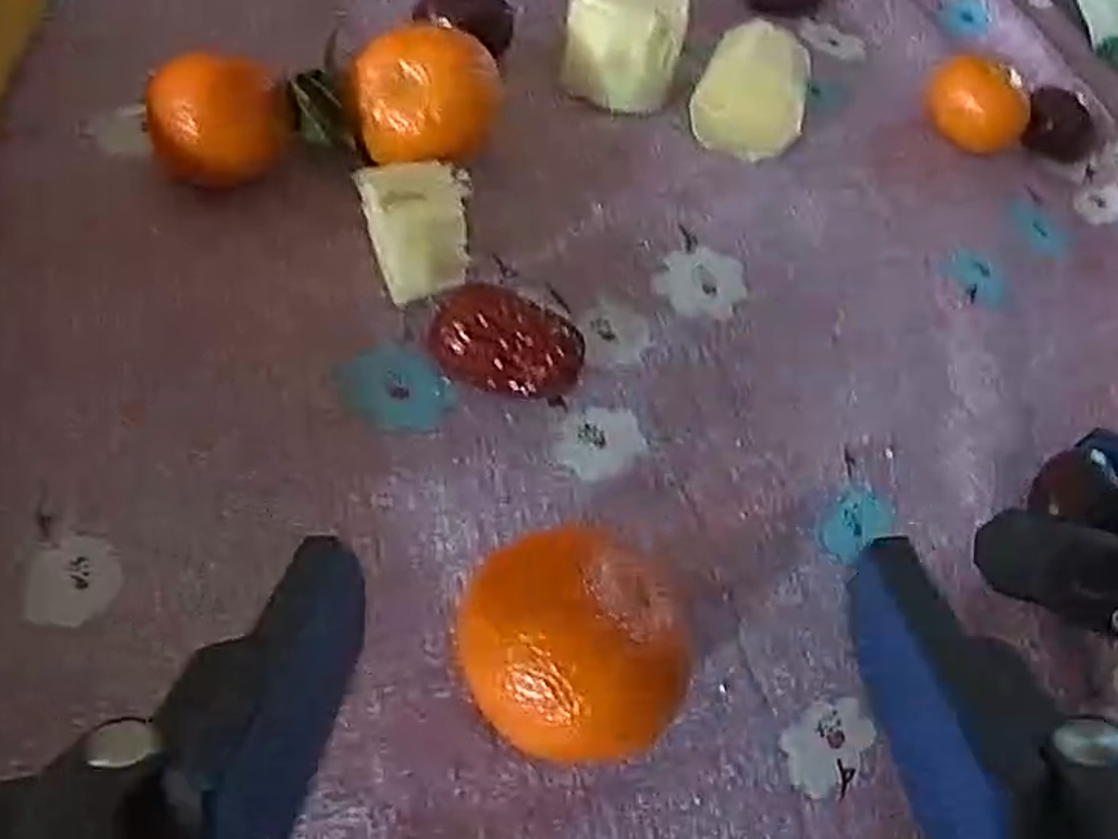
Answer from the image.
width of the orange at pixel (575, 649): 1.3 inches
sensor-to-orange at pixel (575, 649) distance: 4.9 inches
